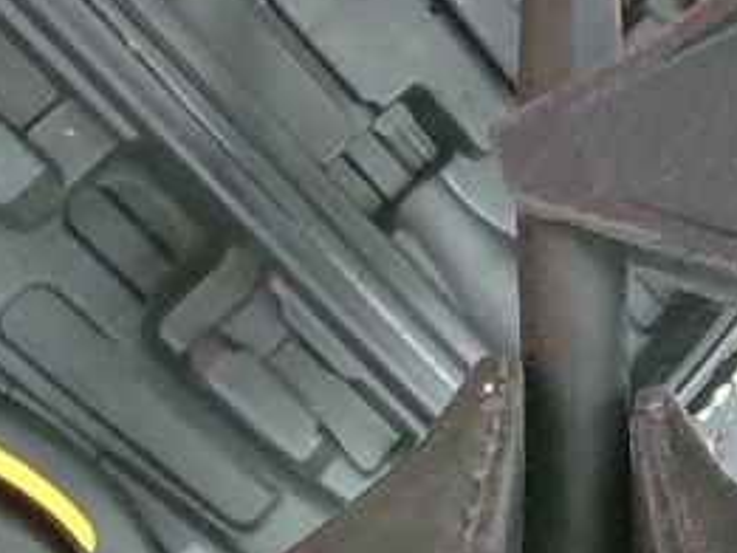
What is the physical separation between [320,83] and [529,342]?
0.154 meters

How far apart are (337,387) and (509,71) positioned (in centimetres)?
9.4

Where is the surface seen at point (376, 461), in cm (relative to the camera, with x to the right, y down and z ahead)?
(0.3, 4.7, 28.9)

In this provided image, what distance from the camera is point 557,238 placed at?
0.141m

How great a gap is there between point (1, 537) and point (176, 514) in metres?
0.038

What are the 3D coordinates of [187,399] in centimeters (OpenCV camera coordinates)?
(-4.3, 3.0, 28.3)

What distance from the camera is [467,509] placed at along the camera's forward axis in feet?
0.308

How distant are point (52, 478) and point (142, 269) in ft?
0.178

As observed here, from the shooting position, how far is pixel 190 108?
0.849 ft

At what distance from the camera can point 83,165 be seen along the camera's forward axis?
26.2 cm

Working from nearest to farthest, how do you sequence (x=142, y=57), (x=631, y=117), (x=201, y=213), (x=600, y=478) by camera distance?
(x=600, y=478)
(x=631, y=117)
(x=142, y=57)
(x=201, y=213)

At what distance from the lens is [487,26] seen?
0.949 ft

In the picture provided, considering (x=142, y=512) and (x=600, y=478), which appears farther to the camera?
(x=142, y=512)

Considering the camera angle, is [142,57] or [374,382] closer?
[142,57]

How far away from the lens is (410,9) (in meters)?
0.282

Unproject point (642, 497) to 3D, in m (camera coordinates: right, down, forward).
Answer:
(0.024, 0.019, 0.094)

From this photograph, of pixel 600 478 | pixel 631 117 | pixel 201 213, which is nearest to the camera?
pixel 600 478

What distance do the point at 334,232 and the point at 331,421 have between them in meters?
0.049

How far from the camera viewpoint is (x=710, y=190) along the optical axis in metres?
0.129

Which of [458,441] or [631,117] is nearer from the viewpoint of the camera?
[458,441]

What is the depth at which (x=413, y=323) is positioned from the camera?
27.9 cm

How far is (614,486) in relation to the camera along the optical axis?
98 mm

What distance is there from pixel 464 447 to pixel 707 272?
55 millimetres
